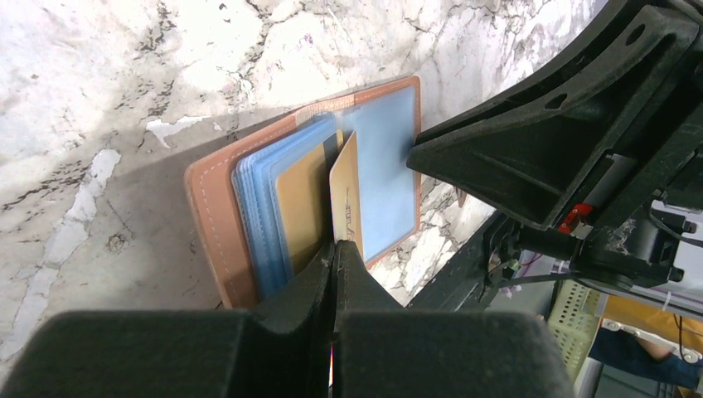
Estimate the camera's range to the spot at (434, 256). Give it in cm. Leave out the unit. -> 29.6
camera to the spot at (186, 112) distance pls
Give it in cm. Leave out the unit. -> 11.9
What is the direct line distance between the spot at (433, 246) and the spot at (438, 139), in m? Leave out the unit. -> 0.121
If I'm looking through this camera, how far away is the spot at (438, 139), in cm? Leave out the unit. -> 19.2
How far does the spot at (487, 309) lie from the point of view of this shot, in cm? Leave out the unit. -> 43.7
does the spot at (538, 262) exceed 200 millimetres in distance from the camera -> yes
